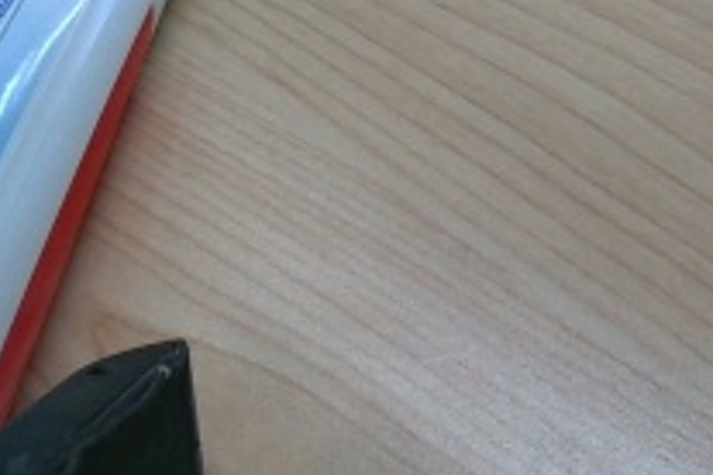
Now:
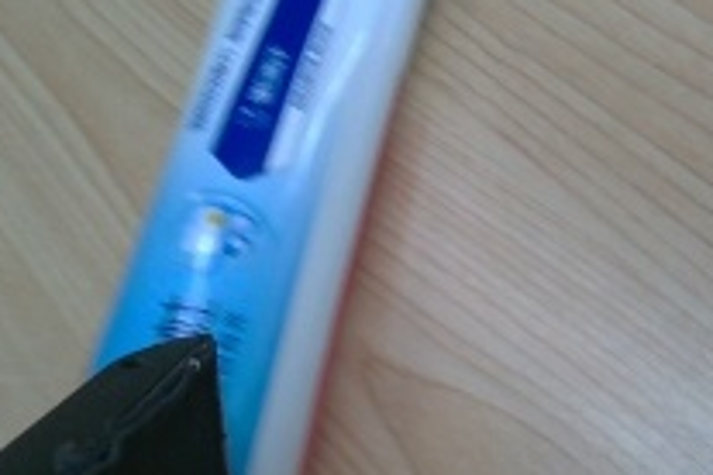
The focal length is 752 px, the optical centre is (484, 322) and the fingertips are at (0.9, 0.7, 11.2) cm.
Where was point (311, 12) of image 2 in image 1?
out of view
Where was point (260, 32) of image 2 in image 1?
out of view
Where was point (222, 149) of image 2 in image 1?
out of view
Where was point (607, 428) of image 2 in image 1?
[375, 373]
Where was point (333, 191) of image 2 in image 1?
[40, 114]
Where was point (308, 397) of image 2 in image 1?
out of view
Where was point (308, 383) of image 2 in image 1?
out of view
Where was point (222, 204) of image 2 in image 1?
out of view
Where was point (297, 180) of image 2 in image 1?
out of view
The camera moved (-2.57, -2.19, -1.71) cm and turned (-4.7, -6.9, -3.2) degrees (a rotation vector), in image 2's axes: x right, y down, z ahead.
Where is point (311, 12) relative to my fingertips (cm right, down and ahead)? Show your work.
Same point in image 1: out of view, so can't triangulate
Depth ≈ 15.0 cm
Right of the camera = (x - centre x) · depth / focal length = (311 - 484) · 15.0 / 752 = -3.5 cm
Down from the camera = (y - centre y) · depth / focal length = (12 - 322) · 15.0 / 752 = -6.2 cm
From the fingertips = (right, down, depth) - fingertips = (-3.5, -6.2, 15.0) - (0.9, 0.7, 11.2) = (-4.4, -6.9, 3.8) cm
Between the fingers? no
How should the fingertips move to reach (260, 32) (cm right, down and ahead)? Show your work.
Same point in image 1: out of view, so can't triangulate
Depth ≈ 14.8 cm
Right of the camera = (x - centre x) · depth / focal length = (260 - 484) · 14.8 / 752 = -4.4 cm
Down from the camera = (y - centre y) · depth / focal length = (32 - 322) · 14.8 / 752 = -5.7 cm
From the fingertips = (right, down, depth) - fingertips = (-4.4, -5.7, 14.8) - (0.9, 0.7, 11.2) = (-5.3, -6.4, 3.6) cm
Between the fingers? no
